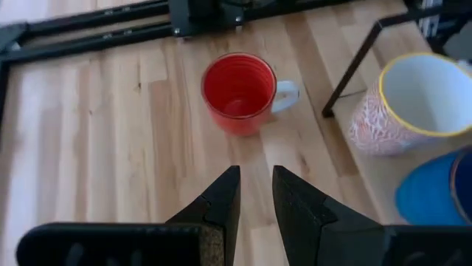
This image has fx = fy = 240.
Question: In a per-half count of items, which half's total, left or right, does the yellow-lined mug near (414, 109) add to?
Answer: right

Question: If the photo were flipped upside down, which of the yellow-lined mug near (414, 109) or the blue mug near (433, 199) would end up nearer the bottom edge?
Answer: the yellow-lined mug

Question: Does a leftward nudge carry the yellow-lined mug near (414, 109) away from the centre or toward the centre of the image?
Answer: toward the centre

